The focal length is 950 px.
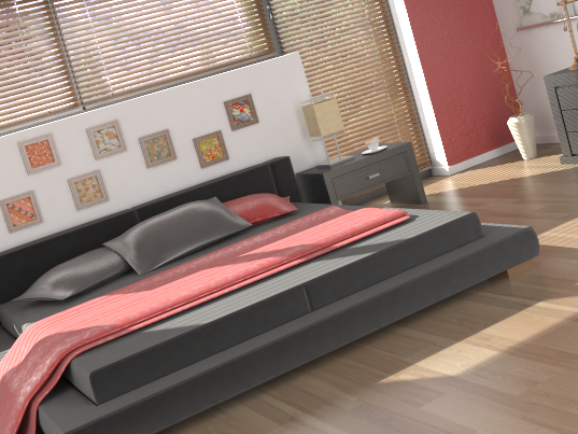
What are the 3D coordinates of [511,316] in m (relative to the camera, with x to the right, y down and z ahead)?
(0.88, 0.39, 3.77)

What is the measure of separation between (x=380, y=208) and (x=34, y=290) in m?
1.87

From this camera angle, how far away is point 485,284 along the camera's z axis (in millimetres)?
4259

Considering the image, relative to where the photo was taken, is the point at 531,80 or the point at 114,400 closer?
the point at 114,400

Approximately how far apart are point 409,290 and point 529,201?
73.1 inches

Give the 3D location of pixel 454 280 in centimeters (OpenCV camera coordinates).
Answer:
(71, 27, 408)

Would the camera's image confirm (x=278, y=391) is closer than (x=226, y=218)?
Yes

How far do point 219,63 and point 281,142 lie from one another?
707 millimetres

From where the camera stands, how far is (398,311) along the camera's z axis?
396cm

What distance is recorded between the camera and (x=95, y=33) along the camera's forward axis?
20.3ft

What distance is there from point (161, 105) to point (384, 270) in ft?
8.09

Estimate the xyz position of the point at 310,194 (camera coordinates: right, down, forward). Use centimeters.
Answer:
(14, -15, 631)

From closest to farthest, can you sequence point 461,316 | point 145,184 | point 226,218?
point 461,316 → point 226,218 → point 145,184

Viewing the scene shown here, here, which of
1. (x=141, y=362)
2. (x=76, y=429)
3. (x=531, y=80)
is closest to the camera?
(x=76, y=429)

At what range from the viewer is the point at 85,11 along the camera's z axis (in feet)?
19.9

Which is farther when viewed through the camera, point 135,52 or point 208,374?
point 135,52

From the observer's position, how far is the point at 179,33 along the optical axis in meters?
6.35

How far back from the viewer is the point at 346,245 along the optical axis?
4.41m

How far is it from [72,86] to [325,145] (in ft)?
5.48

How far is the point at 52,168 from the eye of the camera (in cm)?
576

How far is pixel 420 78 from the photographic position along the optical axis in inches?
277

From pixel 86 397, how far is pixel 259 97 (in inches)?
117

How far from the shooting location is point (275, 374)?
3.73 meters
